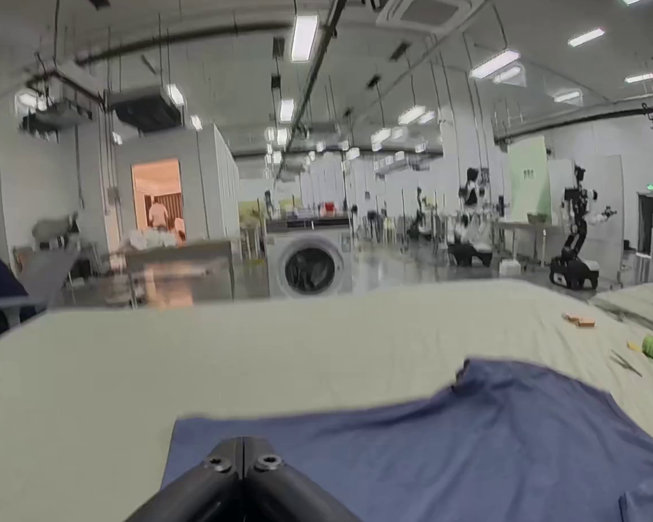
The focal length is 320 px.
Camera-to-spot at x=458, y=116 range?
6.70 m
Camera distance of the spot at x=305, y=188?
8.29 m
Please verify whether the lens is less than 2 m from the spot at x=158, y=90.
no
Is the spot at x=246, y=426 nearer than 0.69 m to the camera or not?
yes
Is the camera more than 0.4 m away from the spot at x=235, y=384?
yes
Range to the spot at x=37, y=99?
3.83 m
